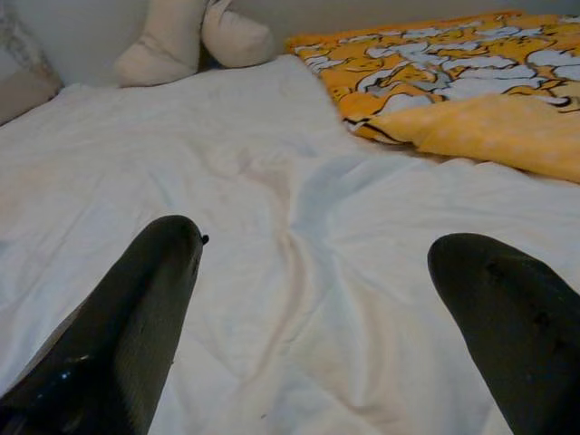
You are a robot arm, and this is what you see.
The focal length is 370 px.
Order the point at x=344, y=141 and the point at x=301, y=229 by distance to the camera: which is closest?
The point at x=301, y=229 is closer to the camera.

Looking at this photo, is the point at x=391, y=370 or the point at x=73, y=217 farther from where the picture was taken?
The point at x=73, y=217, by depth.

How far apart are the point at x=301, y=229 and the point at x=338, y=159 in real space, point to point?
Best guess: 0.130 m.

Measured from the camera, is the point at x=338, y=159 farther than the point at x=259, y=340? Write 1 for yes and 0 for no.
1

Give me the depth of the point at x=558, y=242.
It's roughly 0.269 m from the lens.

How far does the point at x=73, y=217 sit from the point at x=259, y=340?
I get 0.301 m.

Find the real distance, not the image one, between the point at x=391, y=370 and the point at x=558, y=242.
About 0.166 m apart.

